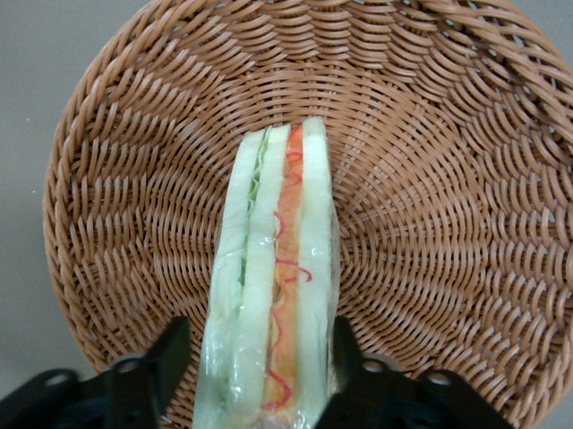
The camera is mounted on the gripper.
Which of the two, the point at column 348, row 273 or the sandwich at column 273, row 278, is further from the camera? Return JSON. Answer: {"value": "point at column 348, row 273"}
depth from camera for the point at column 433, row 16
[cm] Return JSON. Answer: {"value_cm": 14.9}
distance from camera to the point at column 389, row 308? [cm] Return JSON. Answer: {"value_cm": 22.1}
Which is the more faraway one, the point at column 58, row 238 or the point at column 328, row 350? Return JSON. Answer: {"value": "point at column 58, row 238"}
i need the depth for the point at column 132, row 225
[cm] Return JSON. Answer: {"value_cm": 22.6}
